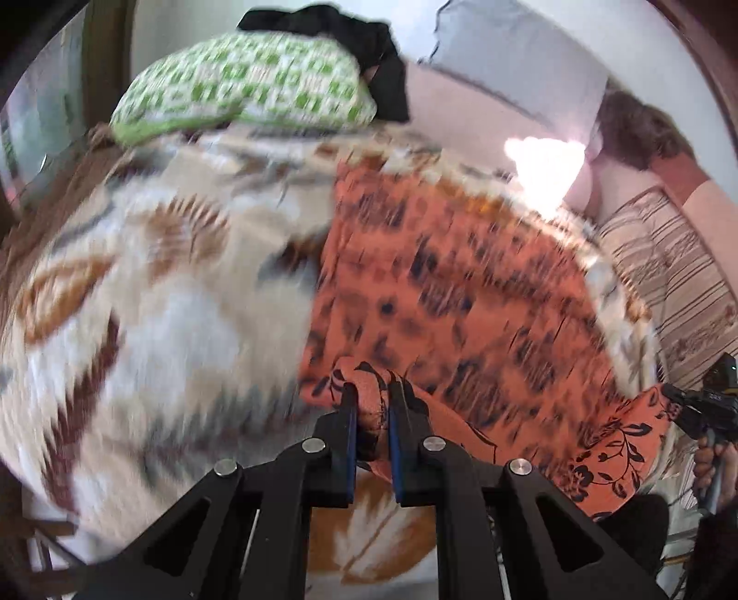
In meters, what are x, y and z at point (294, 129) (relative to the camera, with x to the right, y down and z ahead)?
(-0.138, -0.356, 0.440)

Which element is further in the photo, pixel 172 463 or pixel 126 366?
pixel 126 366

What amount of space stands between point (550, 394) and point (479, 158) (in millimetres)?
564

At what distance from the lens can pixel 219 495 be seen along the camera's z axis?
52 mm

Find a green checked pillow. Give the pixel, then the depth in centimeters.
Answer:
(244,87), 31.8 centimeters

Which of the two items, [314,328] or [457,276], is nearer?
[314,328]

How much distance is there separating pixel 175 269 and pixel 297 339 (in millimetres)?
142

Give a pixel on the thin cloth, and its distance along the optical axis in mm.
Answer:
[442,295], 295 mm

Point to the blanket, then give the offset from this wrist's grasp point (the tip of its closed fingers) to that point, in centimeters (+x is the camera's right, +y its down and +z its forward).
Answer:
(152,295), offset (-19.7, -5.5, 7.4)

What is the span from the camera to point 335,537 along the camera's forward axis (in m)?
0.162

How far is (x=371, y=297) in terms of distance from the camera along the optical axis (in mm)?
271

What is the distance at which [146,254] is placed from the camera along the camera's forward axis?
0.761ft

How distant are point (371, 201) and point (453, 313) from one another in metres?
0.181

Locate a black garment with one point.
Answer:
(364, 41)

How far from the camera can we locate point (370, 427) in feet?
0.326

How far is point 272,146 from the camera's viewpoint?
1.212ft

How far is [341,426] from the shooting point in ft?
0.281

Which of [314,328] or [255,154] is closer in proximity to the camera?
[314,328]

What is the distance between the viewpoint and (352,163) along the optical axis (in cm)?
41.5

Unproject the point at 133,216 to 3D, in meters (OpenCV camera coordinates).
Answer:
(-0.302, -0.130, 0.255)

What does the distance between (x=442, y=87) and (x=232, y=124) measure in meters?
0.473
